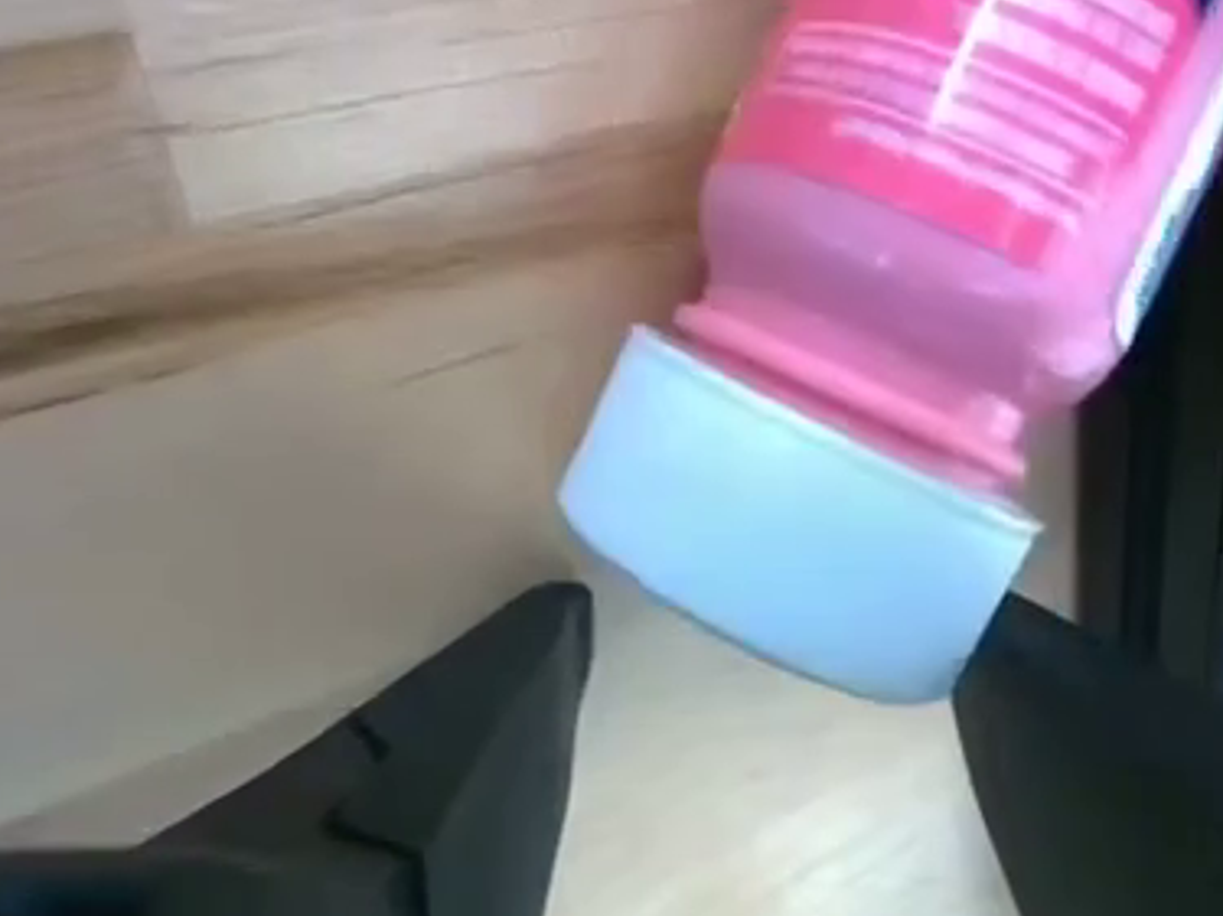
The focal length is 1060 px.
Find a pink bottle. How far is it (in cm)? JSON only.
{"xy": [973, 118], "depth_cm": 7.6}
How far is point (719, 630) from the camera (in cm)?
8.3
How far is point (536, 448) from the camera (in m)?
0.104
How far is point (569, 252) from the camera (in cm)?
9.8
